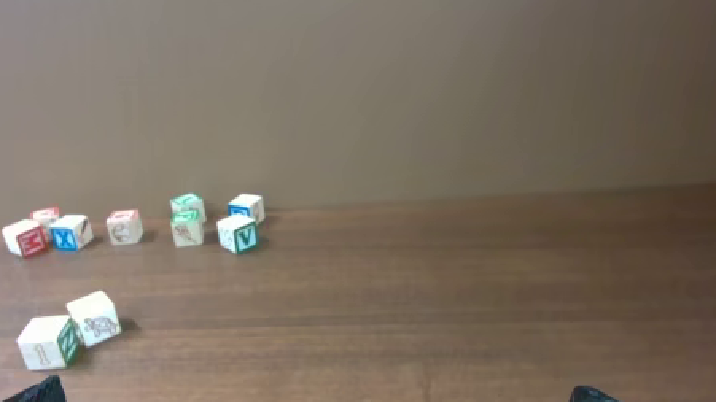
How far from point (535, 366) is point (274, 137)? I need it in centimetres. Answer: 37.2 cm
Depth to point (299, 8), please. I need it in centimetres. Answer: 54.4 cm
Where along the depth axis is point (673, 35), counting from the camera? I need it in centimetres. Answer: 58.5 cm
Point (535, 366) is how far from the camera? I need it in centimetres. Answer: 37.2 cm
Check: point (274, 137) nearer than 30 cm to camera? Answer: No
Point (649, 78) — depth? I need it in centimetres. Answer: 60.3 cm
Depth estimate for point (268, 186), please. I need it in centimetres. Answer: 62.4 cm
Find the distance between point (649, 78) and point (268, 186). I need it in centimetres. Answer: 44.8 cm
